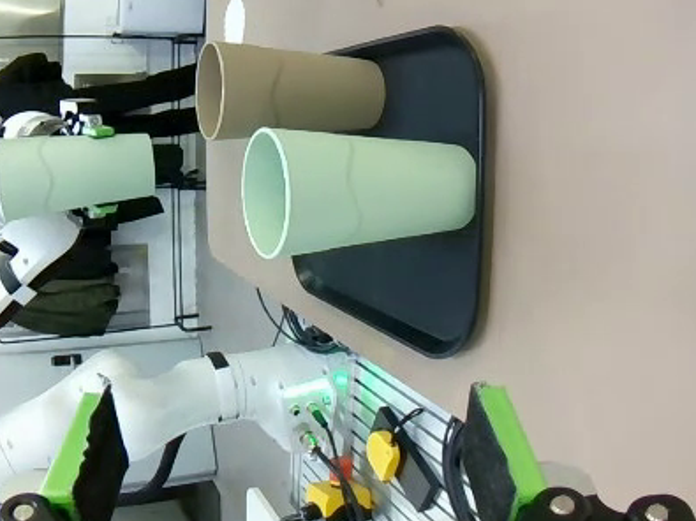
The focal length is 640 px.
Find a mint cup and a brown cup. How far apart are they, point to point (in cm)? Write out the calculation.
Mint cup: pixel (318, 189), depth ~ 39.2 cm
Brown cup: pixel (251, 87), depth ~ 50.7 cm
Gap in the image plane ~ 10.1 cm
Depth gap = 50.7 - 39.2 = 11.5 cm
Distance = sqrt(gap in the image plane**2 + depth gap**2) = sqrt(10.1**2 + 11.5**2) = 15.3 cm
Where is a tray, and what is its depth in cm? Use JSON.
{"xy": [416, 289], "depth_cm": 54.1}
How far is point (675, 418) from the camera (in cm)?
29.6
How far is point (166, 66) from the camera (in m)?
4.27
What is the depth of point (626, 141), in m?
0.33
